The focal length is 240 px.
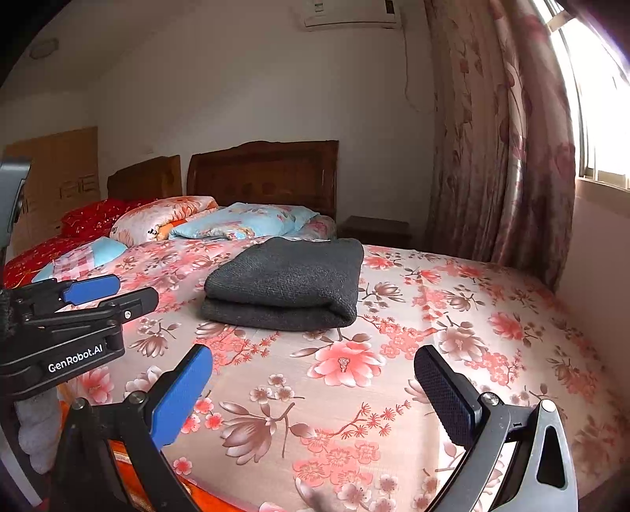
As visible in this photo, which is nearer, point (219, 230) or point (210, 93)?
point (219, 230)

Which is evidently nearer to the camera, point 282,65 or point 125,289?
point 125,289

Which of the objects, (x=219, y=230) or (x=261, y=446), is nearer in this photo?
(x=261, y=446)

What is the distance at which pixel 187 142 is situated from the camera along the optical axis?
6.503 ft

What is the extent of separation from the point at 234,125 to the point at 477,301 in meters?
2.245

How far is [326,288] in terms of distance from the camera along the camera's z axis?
0.943 feet

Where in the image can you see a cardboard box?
[59,177]

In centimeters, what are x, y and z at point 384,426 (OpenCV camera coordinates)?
(6.4, 13.4, 17.2)

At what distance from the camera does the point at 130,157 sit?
2.272m

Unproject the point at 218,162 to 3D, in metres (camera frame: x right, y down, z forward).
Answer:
(-0.852, -1.002, 1.919)

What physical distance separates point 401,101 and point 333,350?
6.170 feet

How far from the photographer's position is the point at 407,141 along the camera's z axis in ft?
4.890

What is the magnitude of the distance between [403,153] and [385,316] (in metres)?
1.640

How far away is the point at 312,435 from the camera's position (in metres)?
0.167

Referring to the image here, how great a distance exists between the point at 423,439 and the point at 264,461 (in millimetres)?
133

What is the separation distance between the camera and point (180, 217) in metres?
1.208

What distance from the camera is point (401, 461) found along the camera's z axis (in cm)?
13.8

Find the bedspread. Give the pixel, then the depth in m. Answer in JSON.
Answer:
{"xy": [453, 335], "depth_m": 0.275}

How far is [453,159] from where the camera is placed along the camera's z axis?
1015 mm
